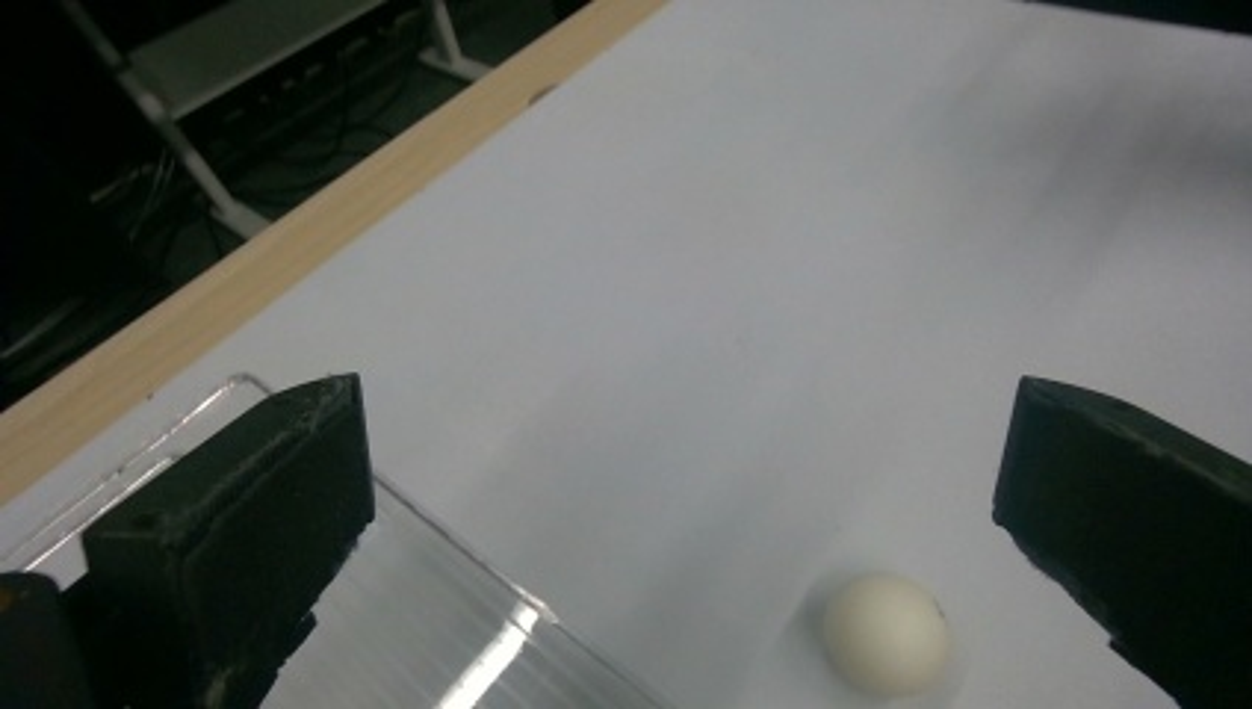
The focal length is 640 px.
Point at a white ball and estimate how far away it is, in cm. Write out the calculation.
Position in the image: (884, 627)
Opposite edges: (825, 635), (949, 635)
Span in the image = 949 − 825 = 124 px
Real span ≈ 3.9 cm
Distance from the camera = focal length × real span / span in the image = 640 × 3.9 / 124 = 20.1 cm
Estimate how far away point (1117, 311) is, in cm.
31.4
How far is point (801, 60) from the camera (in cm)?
47.4
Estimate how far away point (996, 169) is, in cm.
38.4
